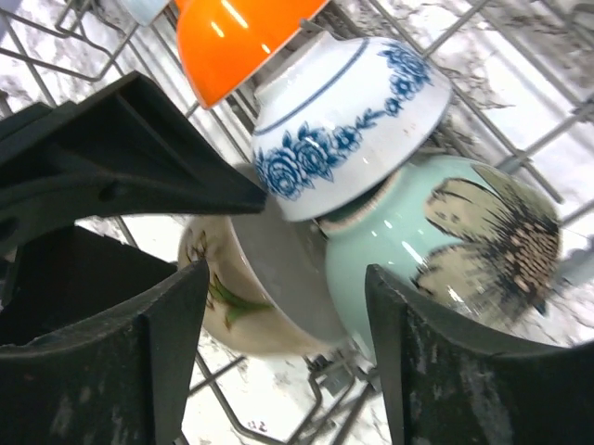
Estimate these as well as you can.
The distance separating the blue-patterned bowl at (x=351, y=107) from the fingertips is 3.0in.
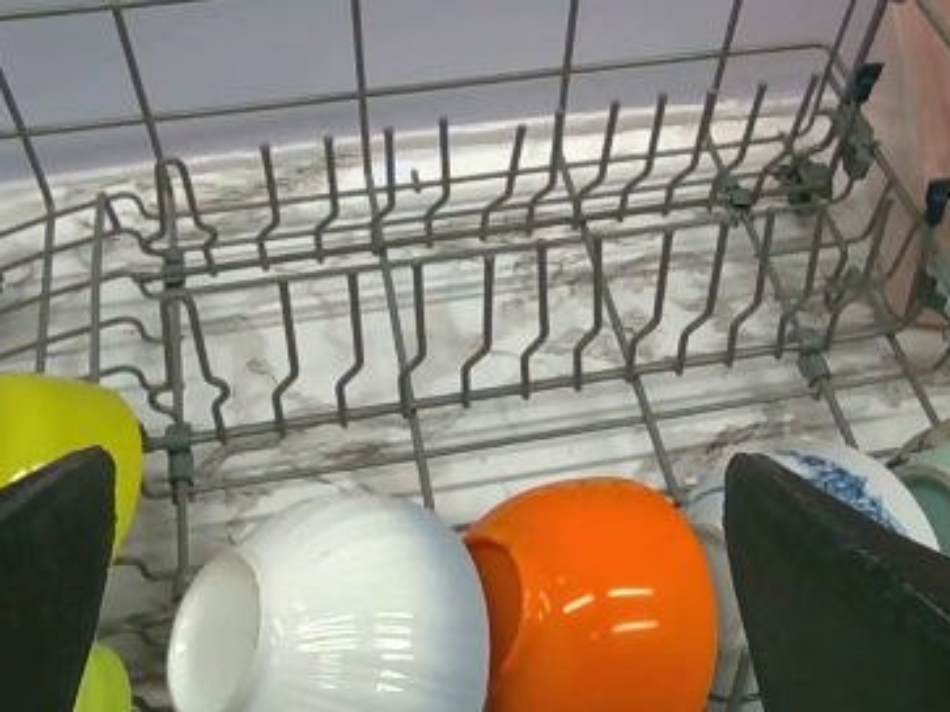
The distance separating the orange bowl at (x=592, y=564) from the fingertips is 7.9in.
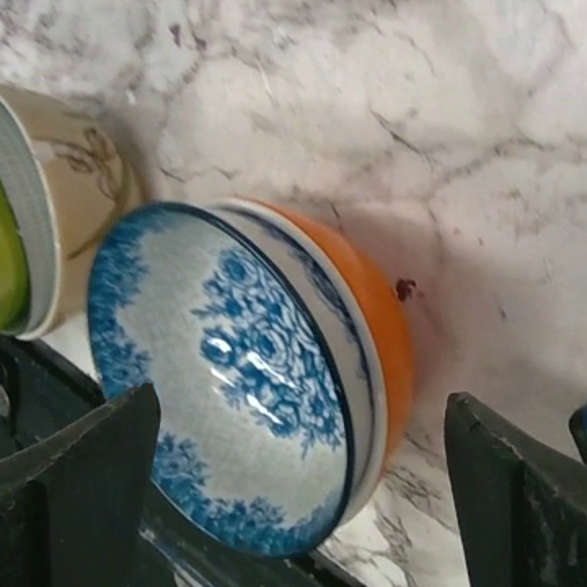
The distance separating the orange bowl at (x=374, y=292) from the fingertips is 2.1in.
